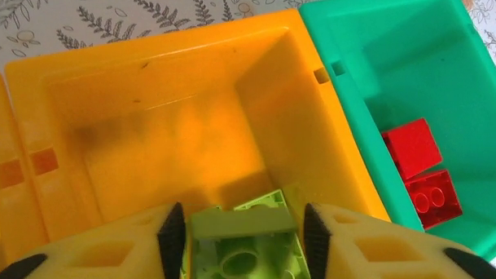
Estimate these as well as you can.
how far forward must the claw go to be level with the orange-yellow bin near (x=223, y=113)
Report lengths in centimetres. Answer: 10.9
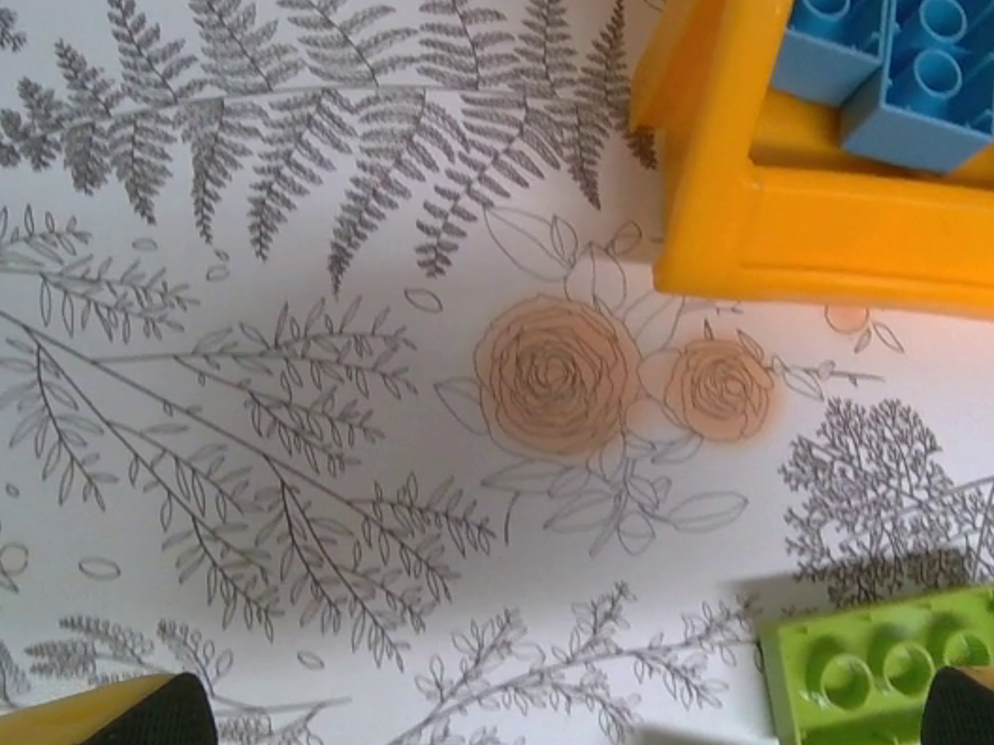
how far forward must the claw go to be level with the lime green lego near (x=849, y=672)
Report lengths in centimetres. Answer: 5.7
